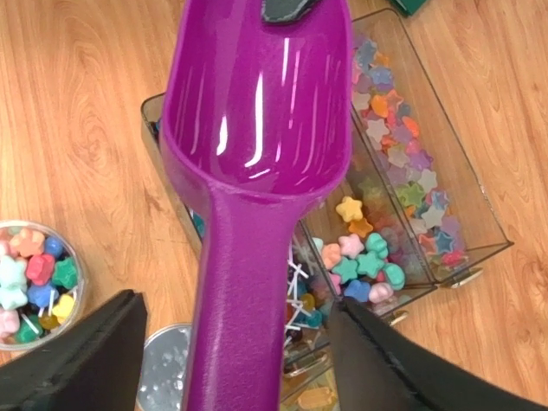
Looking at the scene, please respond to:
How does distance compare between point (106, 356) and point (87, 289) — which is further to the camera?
point (87, 289)

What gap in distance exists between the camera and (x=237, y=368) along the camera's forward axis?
12.7cm

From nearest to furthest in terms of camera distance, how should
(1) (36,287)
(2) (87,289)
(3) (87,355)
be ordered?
(3) (87,355) < (1) (36,287) < (2) (87,289)

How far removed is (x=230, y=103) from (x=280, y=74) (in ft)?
0.071

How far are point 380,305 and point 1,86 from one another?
0.368 m

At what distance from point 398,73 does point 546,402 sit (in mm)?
343

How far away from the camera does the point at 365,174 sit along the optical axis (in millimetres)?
503

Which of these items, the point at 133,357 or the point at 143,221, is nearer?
the point at 133,357

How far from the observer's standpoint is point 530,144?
1.899 ft

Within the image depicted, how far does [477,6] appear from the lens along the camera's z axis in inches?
23.30

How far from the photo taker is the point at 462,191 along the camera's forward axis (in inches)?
20.50

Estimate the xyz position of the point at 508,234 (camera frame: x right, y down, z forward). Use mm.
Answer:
(226, 29, 554)

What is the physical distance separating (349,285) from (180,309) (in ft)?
0.485

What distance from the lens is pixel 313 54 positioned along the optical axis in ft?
0.651

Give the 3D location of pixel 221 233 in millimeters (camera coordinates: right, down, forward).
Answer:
(-14, 7, 142)

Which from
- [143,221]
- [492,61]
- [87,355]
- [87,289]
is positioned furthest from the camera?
[492,61]

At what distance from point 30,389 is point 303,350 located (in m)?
0.391

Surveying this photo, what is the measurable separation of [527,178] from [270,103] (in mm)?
458

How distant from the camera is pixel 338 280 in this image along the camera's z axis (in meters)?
0.484

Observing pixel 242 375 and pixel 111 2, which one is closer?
pixel 242 375

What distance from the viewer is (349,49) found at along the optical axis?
7.65 inches

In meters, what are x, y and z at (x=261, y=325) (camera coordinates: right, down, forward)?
(-0.003, 0.029, 0.133)

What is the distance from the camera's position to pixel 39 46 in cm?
47.0
